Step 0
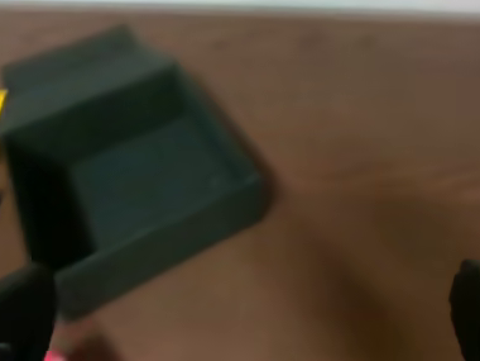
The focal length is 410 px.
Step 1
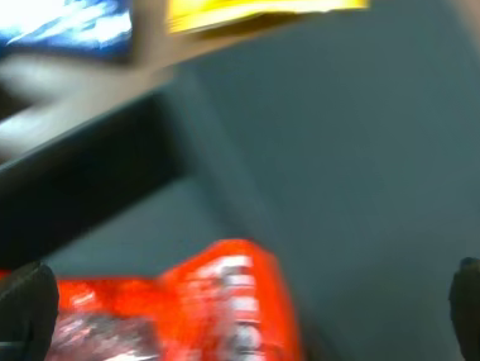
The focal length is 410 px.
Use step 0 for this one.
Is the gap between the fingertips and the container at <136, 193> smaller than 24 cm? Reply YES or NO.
NO

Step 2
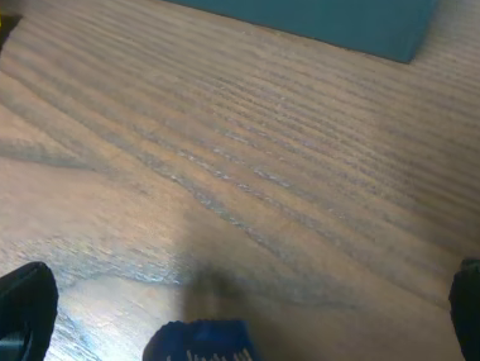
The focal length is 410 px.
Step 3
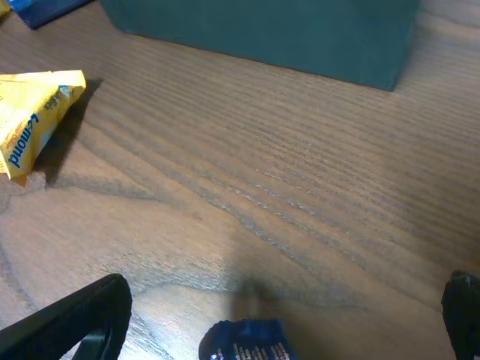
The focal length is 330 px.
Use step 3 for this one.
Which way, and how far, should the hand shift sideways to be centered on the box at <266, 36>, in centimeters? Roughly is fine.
Maybe 1 cm left.

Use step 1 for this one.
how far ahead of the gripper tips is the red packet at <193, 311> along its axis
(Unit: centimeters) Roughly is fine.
Estimated 7 cm.

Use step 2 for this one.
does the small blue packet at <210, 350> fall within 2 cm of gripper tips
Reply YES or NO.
NO

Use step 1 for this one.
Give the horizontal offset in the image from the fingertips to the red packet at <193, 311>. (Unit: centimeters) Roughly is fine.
3 cm left, more or less.

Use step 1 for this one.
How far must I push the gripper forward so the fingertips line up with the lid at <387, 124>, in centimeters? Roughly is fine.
Something like 19 cm.

